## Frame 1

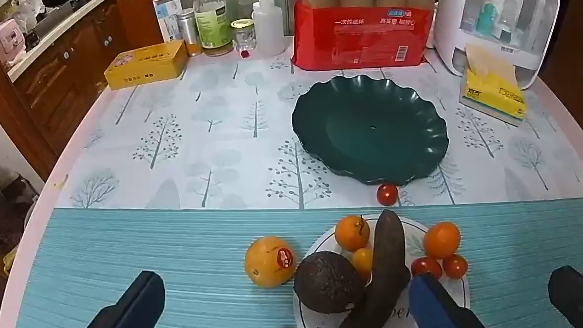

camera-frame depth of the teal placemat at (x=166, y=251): 35.2 cm
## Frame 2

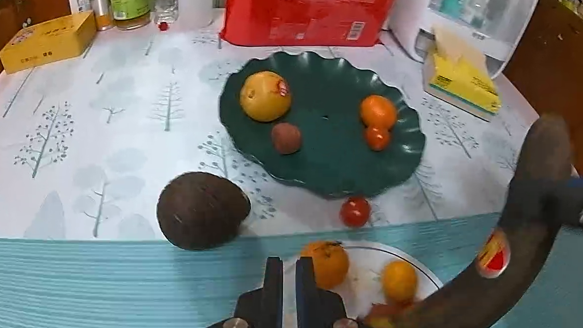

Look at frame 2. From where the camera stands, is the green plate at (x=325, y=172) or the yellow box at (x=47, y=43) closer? the green plate
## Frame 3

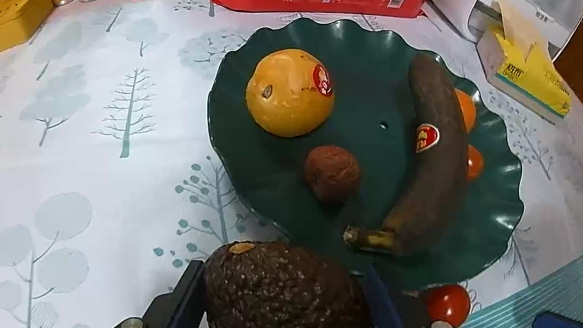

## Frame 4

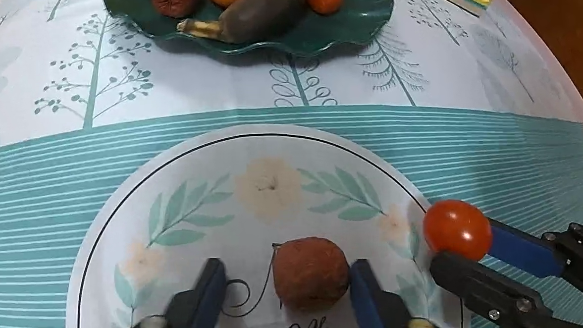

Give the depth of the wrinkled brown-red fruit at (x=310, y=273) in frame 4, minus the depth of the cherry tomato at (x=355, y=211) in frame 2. -15.4 cm
